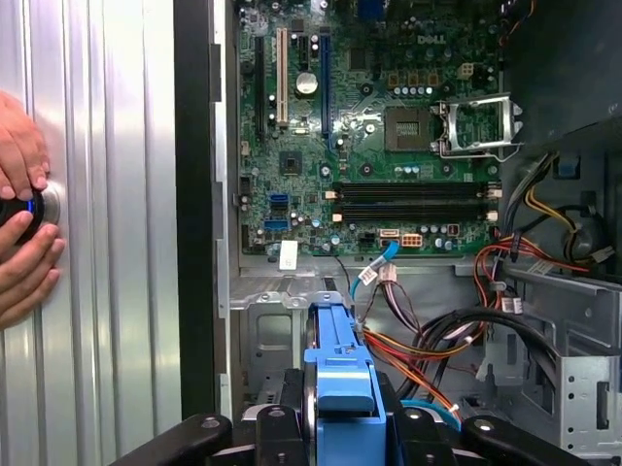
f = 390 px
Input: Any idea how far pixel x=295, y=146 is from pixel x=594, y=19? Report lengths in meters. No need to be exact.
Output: about 0.23 metres
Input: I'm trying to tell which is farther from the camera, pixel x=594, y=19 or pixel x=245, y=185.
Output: pixel x=245, y=185
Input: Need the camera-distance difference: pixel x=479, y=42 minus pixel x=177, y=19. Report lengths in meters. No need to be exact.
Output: about 0.15 metres
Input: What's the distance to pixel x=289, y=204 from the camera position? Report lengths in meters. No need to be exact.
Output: about 0.36 metres
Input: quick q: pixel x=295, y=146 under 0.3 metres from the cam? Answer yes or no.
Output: no
